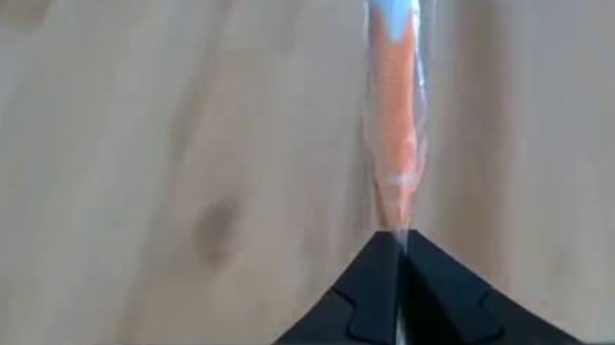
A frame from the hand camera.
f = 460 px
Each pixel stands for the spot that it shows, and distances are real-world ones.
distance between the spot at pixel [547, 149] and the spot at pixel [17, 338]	0.285 m.
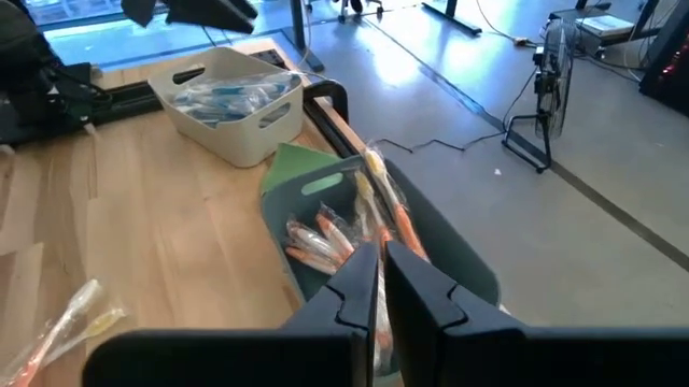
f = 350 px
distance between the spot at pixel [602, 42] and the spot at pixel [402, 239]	3.064 m.
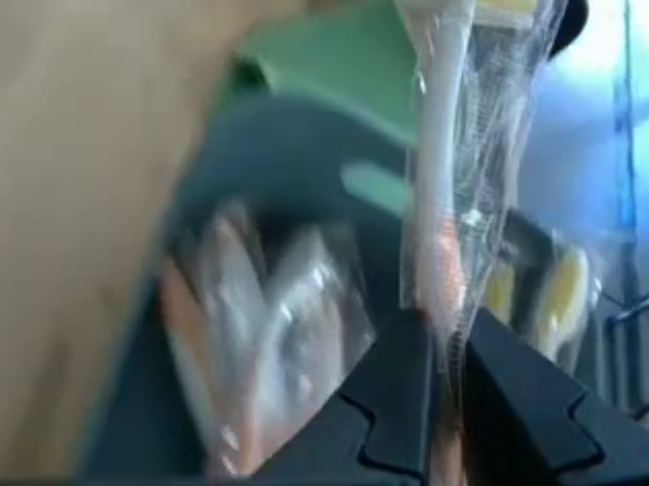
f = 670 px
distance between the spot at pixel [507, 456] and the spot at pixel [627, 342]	1.894 m.
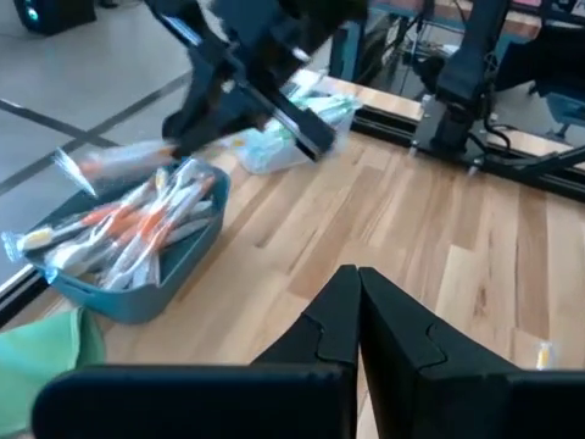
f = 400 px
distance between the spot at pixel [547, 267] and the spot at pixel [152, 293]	0.516 m.
